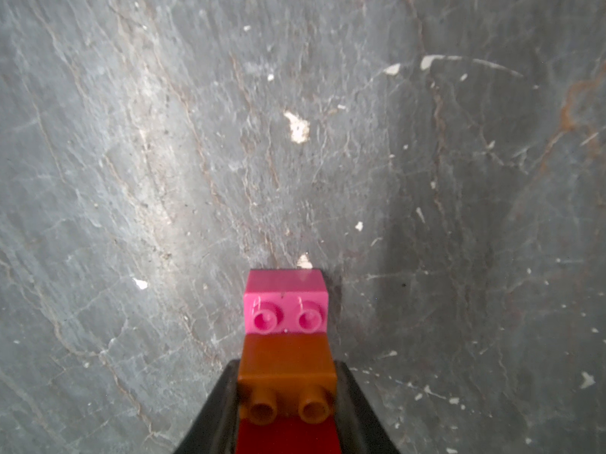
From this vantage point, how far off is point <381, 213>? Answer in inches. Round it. Point <381, 213> sits about 4 in away.
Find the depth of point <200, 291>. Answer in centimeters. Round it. I'd say 11 cm.
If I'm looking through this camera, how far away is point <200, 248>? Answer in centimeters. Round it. Point <200, 248> sits about 11 cm away.
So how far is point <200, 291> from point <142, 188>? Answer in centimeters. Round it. approx 5 cm
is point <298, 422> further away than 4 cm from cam yes
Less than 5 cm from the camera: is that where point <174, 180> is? no
